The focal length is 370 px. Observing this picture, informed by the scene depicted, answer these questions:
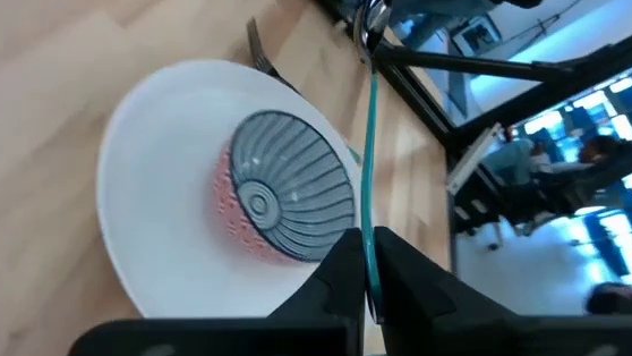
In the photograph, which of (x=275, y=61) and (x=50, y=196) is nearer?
(x=50, y=196)

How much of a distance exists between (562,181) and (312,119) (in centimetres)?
63.3

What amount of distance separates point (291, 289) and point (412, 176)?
322mm

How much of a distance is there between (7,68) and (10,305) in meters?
0.137

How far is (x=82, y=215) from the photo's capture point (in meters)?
0.218

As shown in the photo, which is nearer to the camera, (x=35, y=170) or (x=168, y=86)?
(x=35, y=170)

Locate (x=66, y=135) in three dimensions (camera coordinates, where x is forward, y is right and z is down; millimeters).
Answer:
(230, -152, -26)

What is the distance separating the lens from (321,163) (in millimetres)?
317

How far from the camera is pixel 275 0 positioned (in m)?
0.475

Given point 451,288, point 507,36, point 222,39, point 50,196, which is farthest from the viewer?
point 507,36

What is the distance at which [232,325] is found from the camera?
0.116 ft

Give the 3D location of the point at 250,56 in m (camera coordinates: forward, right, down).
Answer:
(0.393, -0.068, -0.129)

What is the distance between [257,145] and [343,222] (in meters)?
0.091

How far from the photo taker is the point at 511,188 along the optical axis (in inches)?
30.88

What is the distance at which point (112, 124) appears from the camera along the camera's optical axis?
22.7cm

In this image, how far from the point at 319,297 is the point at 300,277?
0.840 ft

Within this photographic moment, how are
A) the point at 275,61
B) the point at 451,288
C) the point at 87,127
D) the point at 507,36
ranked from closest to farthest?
the point at 451,288, the point at 87,127, the point at 275,61, the point at 507,36

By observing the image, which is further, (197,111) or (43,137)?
(197,111)

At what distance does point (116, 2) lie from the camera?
11.73 inches

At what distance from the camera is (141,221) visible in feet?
0.771

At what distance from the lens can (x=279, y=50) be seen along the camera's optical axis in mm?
435

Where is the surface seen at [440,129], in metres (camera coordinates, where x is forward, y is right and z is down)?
(0.694, 0.239, -0.092)

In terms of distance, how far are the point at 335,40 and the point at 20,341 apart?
502 mm
